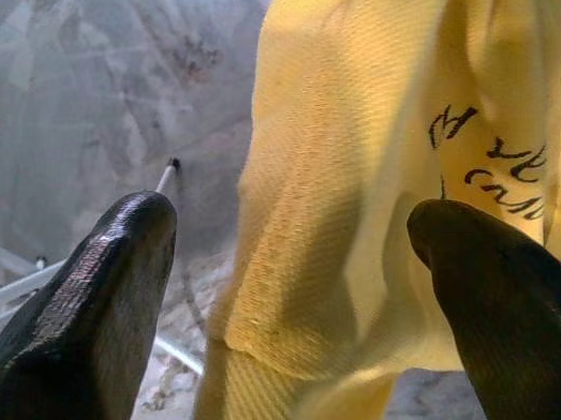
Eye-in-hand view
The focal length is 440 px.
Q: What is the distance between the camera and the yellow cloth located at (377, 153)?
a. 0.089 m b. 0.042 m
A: a. 0.089 m
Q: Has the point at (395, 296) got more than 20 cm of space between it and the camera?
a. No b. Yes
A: a. No
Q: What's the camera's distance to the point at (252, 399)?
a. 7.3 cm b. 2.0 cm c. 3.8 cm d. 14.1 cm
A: a. 7.3 cm
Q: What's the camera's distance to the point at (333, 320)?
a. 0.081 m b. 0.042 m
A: a. 0.081 m
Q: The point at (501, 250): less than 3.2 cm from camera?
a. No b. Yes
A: a. No
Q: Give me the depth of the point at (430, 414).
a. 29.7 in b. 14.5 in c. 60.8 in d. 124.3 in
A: a. 29.7 in
